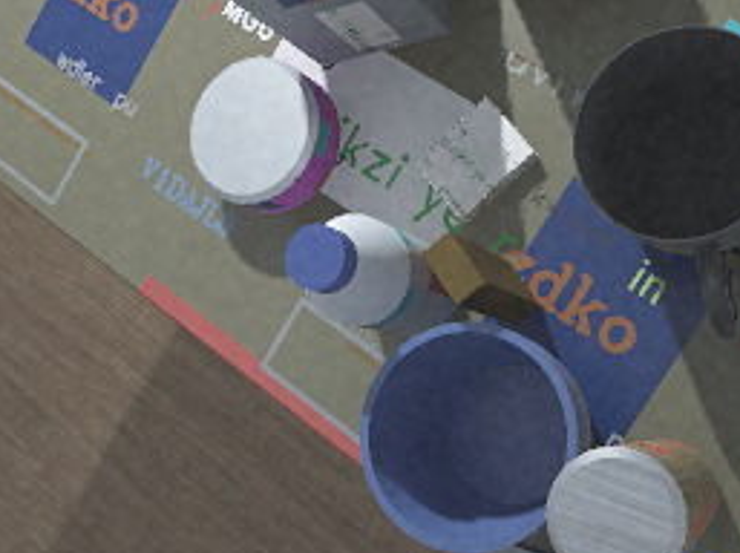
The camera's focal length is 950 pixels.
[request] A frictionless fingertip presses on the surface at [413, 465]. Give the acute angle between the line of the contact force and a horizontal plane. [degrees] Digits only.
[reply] 9
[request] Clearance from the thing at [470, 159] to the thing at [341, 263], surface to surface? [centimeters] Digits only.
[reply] 2
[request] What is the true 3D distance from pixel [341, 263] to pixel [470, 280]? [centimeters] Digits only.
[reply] 6
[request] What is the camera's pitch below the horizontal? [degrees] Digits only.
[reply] 63
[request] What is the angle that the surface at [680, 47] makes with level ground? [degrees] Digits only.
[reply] 87
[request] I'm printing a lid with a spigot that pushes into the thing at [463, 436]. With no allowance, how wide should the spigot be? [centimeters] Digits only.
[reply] 10
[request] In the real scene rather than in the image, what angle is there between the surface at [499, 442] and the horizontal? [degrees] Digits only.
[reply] 0
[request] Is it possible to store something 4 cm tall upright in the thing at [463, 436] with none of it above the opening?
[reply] yes
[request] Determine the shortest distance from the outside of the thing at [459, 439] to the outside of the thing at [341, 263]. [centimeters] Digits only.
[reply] 2
